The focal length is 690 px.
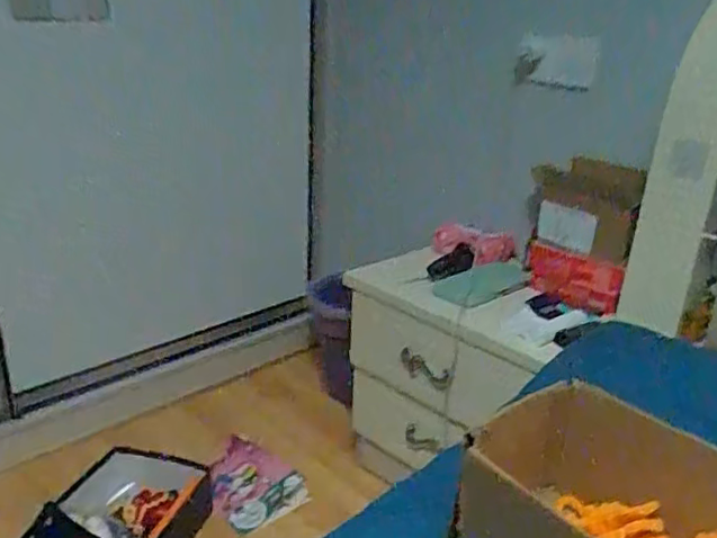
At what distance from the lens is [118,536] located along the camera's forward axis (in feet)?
3.991

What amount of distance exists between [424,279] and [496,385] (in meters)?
0.254

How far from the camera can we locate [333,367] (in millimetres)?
1456

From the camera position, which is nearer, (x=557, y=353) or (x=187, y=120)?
(x=187, y=120)

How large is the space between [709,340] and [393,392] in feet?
1.908

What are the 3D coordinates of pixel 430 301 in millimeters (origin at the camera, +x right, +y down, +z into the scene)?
(144, 64, 1378)

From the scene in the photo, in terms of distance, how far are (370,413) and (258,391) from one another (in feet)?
0.851

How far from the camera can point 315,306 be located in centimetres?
143.2

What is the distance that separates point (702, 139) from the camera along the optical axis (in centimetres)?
101.2

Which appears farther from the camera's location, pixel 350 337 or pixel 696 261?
pixel 350 337

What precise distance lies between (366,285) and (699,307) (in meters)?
0.572

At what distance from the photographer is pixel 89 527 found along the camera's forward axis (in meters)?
1.211

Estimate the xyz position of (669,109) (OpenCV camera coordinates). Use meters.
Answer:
(0.462, -0.237, 1.019)

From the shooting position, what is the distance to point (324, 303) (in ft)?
4.647

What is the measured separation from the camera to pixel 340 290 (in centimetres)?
134.4

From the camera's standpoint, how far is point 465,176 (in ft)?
3.729

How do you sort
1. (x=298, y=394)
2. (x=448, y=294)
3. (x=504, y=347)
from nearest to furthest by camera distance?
(x=504, y=347) < (x=448, y=294) < (x=298, y=394)

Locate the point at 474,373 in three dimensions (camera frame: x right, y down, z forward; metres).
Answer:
(0.213, 0.191, 1.266)

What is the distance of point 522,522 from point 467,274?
678mm

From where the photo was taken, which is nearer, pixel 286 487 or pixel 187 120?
pixel 187 120

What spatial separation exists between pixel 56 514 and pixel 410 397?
66.5 centimetres

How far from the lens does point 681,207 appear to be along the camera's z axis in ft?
3.565

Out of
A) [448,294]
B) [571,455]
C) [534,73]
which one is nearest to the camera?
[571,455]
